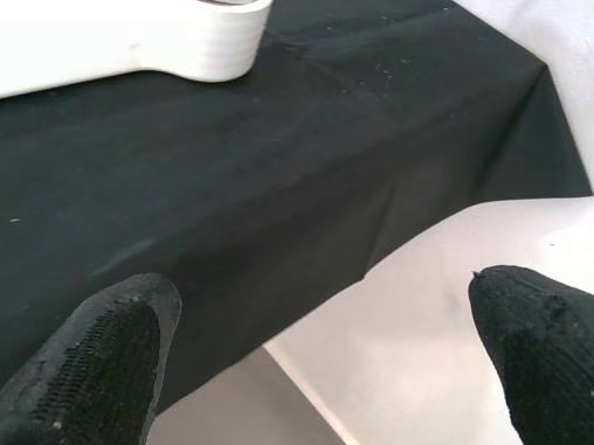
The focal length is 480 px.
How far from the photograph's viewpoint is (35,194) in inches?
6.53

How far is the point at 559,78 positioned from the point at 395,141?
18.9 cm

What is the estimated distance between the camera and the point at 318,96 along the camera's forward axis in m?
0.249

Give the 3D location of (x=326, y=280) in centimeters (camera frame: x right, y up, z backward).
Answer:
(1.6, -3.3, -26.5)

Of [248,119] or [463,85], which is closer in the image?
[248,119]

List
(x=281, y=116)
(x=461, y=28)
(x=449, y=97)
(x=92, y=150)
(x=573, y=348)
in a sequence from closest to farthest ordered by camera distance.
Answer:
(x=573, y=348), (x=92, y=150), (x=281, y=116), (x=449, y=97), (x=461, y=28)

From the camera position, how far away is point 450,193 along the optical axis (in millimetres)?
334

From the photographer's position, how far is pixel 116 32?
19.1 cm

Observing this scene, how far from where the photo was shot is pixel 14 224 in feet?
0.515

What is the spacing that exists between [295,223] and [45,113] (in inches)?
4.35

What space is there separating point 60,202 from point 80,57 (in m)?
0.062

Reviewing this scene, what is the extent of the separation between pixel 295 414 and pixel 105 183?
790 mm

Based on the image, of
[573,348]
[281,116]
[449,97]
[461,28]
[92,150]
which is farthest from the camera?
[461,28]

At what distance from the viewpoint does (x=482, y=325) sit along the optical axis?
9.7 centimetres

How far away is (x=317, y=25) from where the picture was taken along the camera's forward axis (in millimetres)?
303

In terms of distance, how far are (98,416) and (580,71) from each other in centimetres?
39.1

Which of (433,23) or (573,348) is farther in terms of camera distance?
(433,23)

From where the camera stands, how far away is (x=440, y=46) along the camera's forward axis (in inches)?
12.93

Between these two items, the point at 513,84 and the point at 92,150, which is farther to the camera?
the point at 513,84

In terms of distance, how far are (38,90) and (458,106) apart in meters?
0.228

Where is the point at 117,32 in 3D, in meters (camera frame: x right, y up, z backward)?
(-0.071, 0.075, -0.191)

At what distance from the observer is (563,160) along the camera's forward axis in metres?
0.365

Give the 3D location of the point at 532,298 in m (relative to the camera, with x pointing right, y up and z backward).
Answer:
(0.040, -0.013, -0.080)
